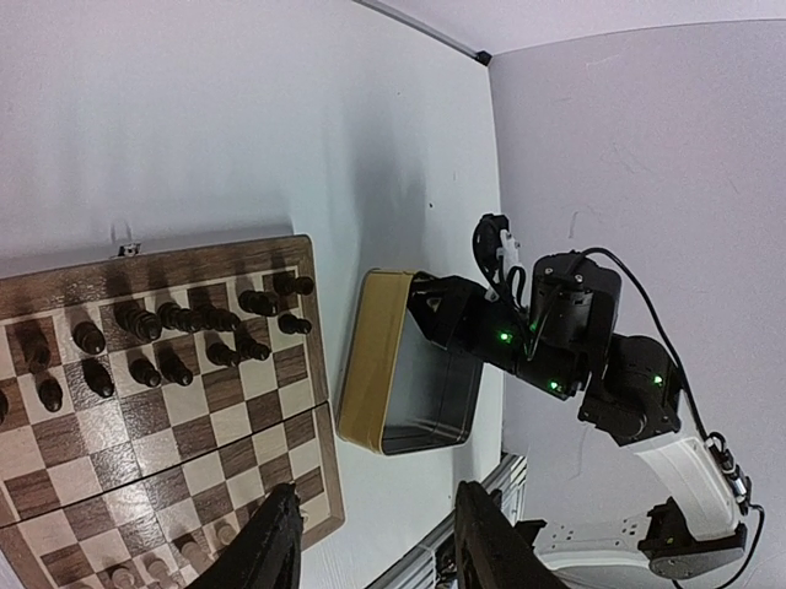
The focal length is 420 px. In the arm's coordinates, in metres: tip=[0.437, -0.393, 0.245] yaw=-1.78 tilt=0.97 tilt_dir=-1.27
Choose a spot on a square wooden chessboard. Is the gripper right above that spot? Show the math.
Square wooden chessboard: at (124, 477)
Going straight down, the gripper lands at: (118, 366)
Offset right in the image ≈ -0.005 m
Offset up in the image ≈ -0.076 m
Image right, in the arm's axes = (cos(yaw), sin(yaw)) = (cos(-1.78), sin(-1.78)) = (-0.208, -0.978)
Image up, in the arm's axes = (-sin(yaw), cos(yaw)) = (0.978, -0.208)
Move = offset right × image right + offset up × image up = -0.005 × (-0.208, -0.978) + (-0.076) × (0.978, -0.208) = (-0.073, 0.021) m
Goal = tip + move = (0.437, -0.393) + (-0.073, 0.021) = (0.364, -0.372) m
Distance to move = √((-0.073)² + 0.021²) = 0.076 m
Lined up (within 0.02 m)? 0.076 ≥ 0.02, so no
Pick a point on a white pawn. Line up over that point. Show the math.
White pawn: at (160, 571)
Going straight down, the gripper lands at: (118, 366)
Offset right in the image ≈ 0.005 m
Offset up in the image ≈ -0.162 m
Image right, in the arm's axes = (cos(yaw), sin(yaw)) = (cos(-1.78), sin(-1.78)) = (-0.208, -0.978)
Image up, in the arm's axes = (-sin(yaw), cos(yaw)) = (0.978, -0.208)
Move = offset right × image right + offset up × image up = 0.005 × (-0.208, -0.978) + (-0.162) × (0.978, -0.208) = (-0.159, 0.029) m
Goal = tip + move = (0.437, -0.393) + (-0.159, 0.029) = (0.278, -0.364) m
Distance to move = √((-0.159)² + 0.029²) = 0.162 m
Lined up before the move (within 0.02 m)? 0.162 ≥ 0.02, so no
